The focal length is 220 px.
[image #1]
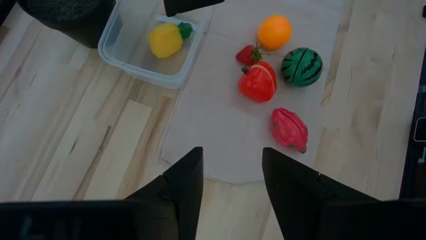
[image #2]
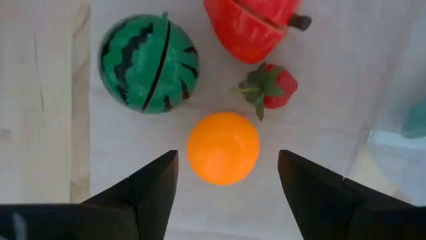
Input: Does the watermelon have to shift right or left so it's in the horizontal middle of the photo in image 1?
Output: left
